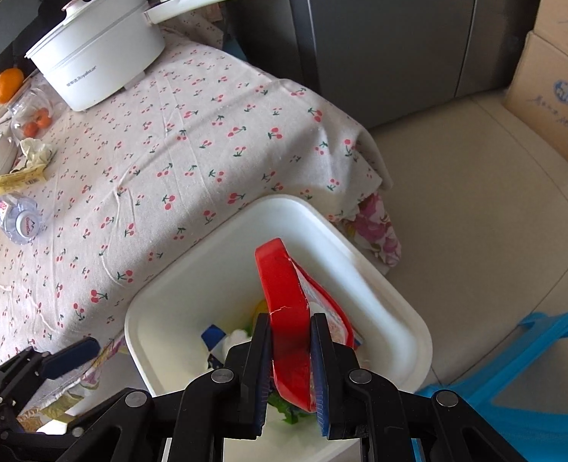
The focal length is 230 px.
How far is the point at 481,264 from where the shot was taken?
0.401 m

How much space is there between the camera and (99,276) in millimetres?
200

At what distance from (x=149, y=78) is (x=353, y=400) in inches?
18.16

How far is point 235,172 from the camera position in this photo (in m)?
0.221

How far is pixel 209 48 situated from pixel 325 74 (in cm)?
19.8

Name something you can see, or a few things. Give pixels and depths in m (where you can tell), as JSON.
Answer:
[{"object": "crumpled scrap", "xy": [35, 151]}, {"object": "flat red-rimmed wrapper", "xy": [281, 286], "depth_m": 0.112}, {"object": "bin", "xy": [201, 286], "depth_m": 0.270}]

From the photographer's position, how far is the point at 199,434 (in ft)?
0.149

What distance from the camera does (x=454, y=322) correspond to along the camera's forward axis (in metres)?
0.368

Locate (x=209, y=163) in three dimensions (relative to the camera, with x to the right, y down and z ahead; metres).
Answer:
(-0.065, -0.060, 0.221)

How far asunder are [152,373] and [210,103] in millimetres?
277

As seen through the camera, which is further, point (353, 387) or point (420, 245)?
point (420, 245)

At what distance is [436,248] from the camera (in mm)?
428

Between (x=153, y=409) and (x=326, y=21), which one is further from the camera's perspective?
(x=326, y=21)

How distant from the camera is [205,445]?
0.139 feet

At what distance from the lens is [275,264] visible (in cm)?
12.5

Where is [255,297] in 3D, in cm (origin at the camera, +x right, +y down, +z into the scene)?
(-3.9, 9.0, 35.1)

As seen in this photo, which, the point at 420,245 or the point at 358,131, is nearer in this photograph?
the point at 358,131

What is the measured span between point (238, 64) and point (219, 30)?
32.5 cm
